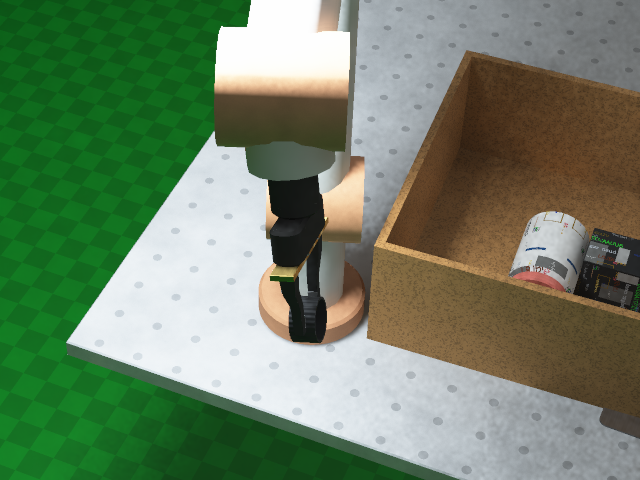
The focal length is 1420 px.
Can you measure the spot at 445,297 to the spot at 480,113? In m, please. Digits only. 0.40
I'd like the distance from the camera to the jar seen at 551,251. In m, please. Digits only. 1.80
Depth reading at the cap seen at 312,320? In m, please. Digits only. 1.32
Let me check the distance from the jar seen at 551,251 to the cap seen at 312,320. In m, please. Digits only. 0.57
